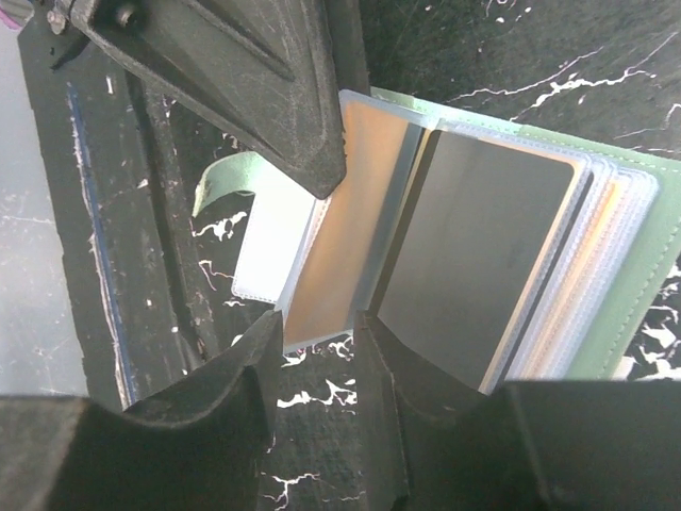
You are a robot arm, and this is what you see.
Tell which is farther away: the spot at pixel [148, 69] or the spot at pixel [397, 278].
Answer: The spot at pixel [397, 278]
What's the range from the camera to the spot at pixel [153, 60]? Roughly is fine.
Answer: 5 inches
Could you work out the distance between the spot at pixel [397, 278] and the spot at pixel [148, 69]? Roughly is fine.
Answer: 4 inches
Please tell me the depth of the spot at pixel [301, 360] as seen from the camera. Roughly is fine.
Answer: 9 inches
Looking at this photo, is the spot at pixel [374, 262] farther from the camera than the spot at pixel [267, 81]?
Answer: Yep
